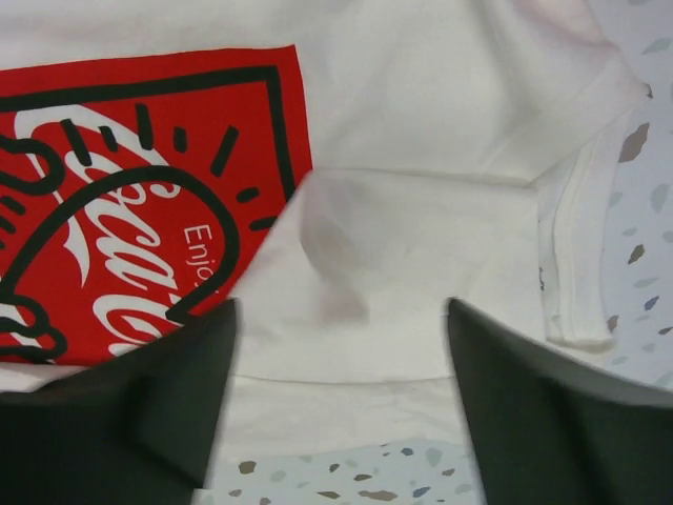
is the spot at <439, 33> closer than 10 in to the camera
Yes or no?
yes
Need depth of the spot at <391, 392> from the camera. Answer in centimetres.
27.9 cm
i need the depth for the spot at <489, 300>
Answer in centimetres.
25.2 cm
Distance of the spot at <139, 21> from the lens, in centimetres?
17.6 cm
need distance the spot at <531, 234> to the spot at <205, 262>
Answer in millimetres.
183 mm
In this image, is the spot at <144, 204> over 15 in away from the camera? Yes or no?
no
